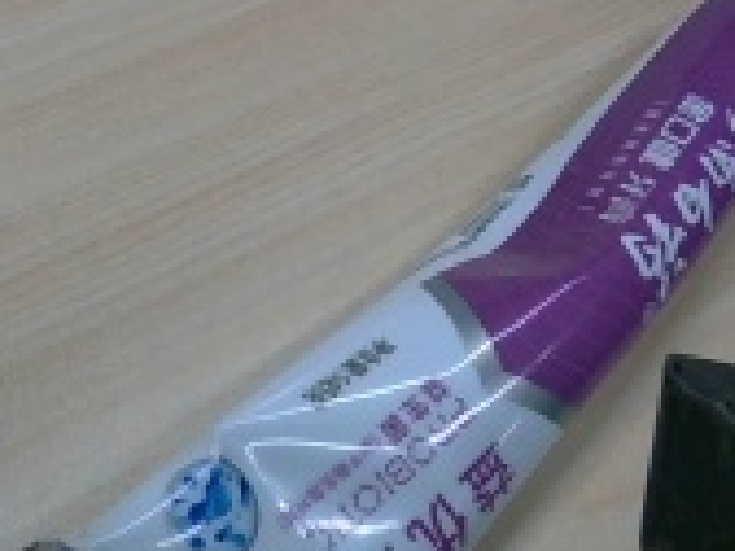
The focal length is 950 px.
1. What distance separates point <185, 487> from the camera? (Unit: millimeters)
110
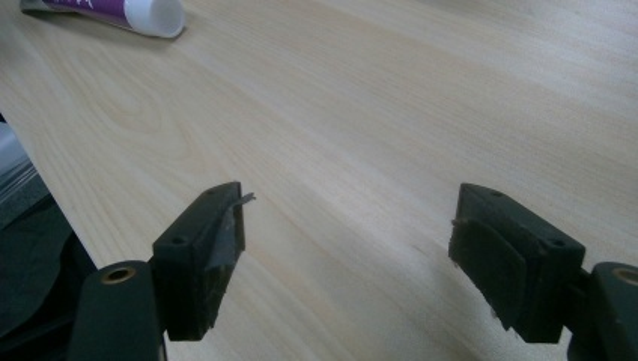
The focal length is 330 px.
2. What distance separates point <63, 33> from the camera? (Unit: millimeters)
254
